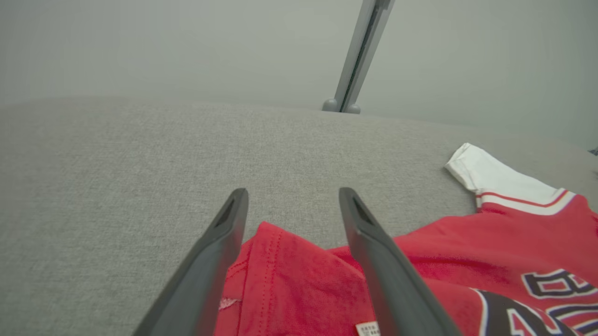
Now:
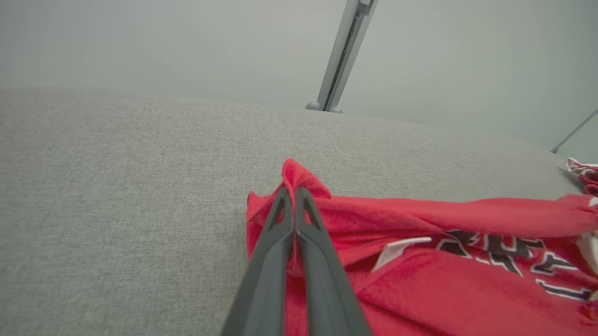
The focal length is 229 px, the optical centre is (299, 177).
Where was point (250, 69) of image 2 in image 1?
[266, 69]
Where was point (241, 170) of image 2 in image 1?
[244, 177]
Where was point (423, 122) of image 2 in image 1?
[447, 119]
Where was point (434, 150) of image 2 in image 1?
[449, 155]
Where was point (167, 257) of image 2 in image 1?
[167, 262]
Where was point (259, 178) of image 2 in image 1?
[260, 186]
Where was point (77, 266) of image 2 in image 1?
[90, 268]
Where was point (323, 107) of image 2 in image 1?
[341, 105]
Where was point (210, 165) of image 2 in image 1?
[215, 173]
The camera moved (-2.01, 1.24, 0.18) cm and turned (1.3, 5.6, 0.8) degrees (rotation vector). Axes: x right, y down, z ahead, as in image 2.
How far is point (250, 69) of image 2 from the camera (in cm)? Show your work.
Match in image 1: (266, 69)
Lens distortion: small
With the camera's turn undone = (266, 69) rotated by (-1.3, -5.6, -0.8) degrees = (242, 74)
Parallax in x = 242 − 250 = -8 px, too small to triangulate
Depth by eye ≈ 57.5 cm
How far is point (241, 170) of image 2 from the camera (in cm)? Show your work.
Match in image 1: (244, 177)
Lens distortion: small
With the camera's turn undone = (244, 177) rotated by (-1.3, -5.6, -0.8) degrees = (220, 183)
Parallax in x = 220 − 241 = -21 px
Pixels from centre = 220 − 299 = -79 px
Depth = (focal length × move right − pixels from centre × move ahead) ÷ parallax = (229 × (-2.01) − (-79) × 0.18) ÷ (-21) = (-460.29 − (-14.22)) ÷ (-21) = -446.07 ÷ (-21) = 21.2 cm
